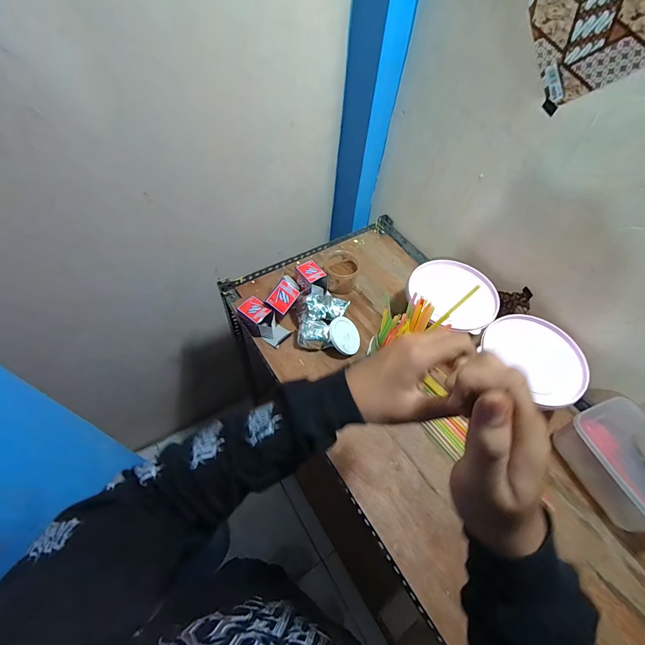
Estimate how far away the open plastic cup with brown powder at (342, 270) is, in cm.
84.0
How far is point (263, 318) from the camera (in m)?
0.711
